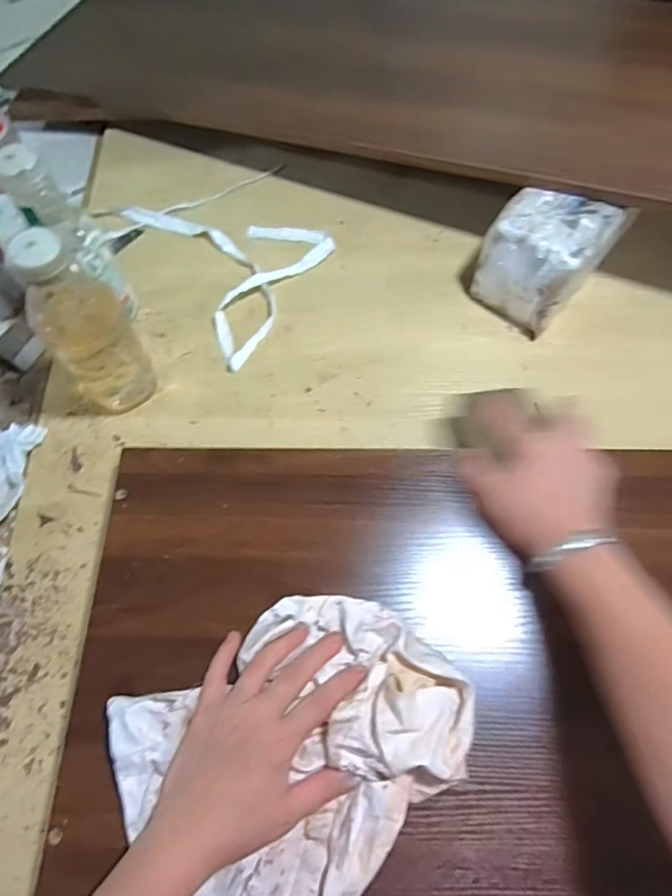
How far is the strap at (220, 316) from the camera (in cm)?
64.6
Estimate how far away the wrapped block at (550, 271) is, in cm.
58.0
